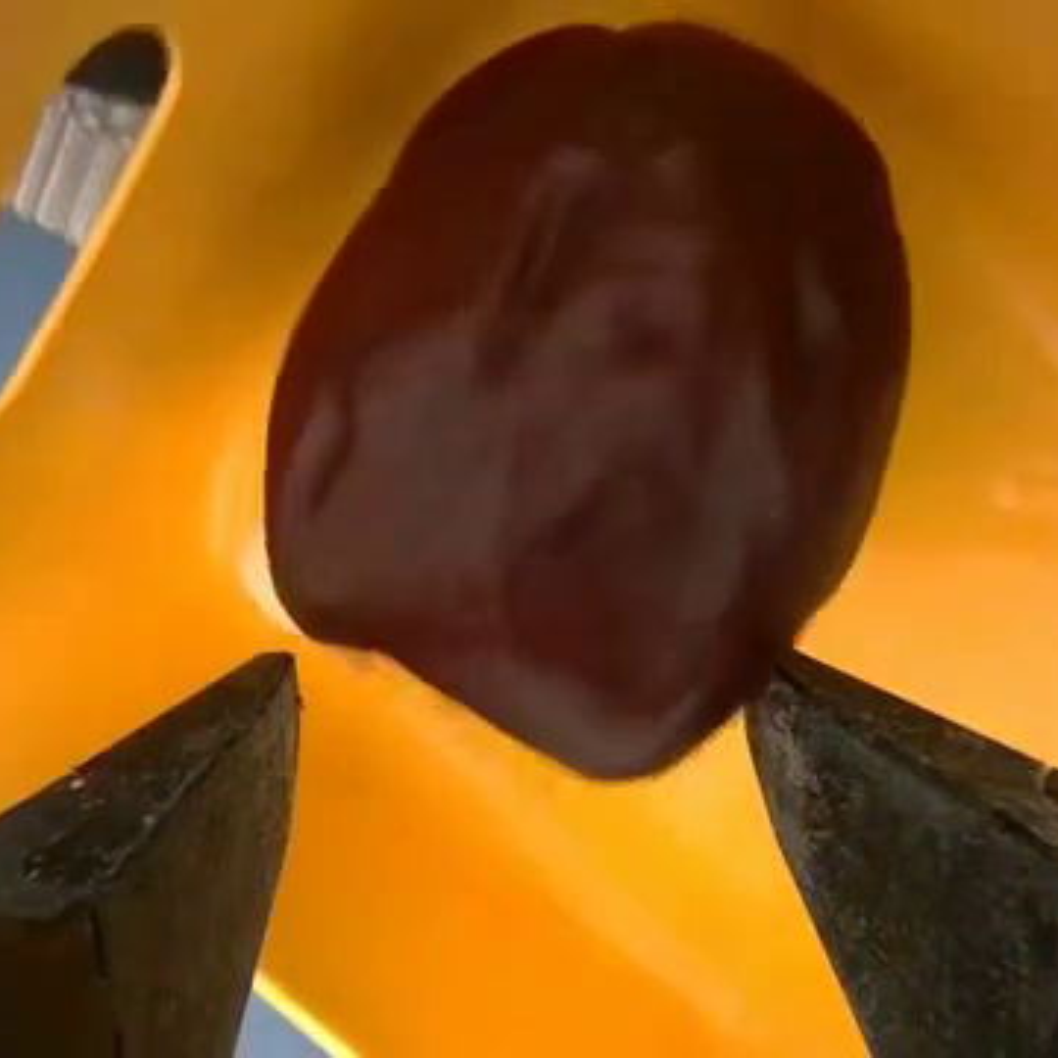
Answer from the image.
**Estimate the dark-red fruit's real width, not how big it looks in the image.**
approx. 0.061 m

